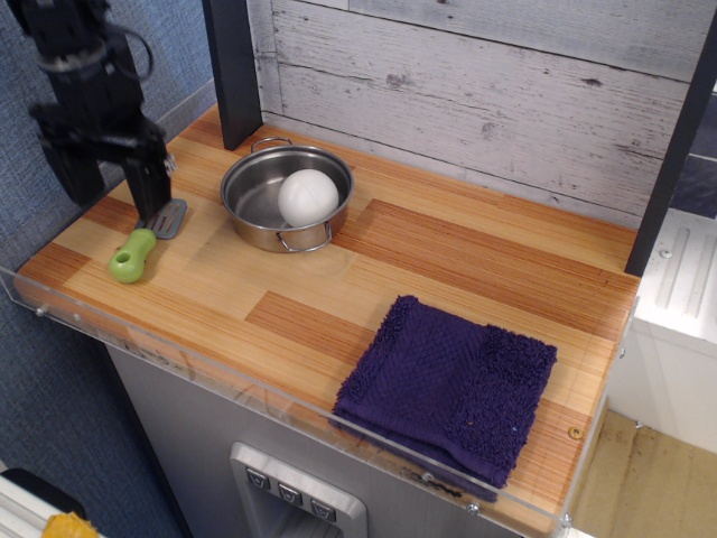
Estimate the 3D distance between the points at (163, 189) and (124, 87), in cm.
6.9
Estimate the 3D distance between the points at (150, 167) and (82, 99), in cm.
5.4
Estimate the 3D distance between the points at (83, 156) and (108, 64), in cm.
6.9
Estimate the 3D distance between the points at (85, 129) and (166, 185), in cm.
6.1
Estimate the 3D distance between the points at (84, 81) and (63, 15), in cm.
3.7
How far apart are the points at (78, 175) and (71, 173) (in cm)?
0.7
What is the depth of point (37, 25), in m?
0.371
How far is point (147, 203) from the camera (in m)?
0.434
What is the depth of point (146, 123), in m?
0.416
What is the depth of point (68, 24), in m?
0.373
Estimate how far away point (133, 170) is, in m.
0.417
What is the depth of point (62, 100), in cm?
40.7
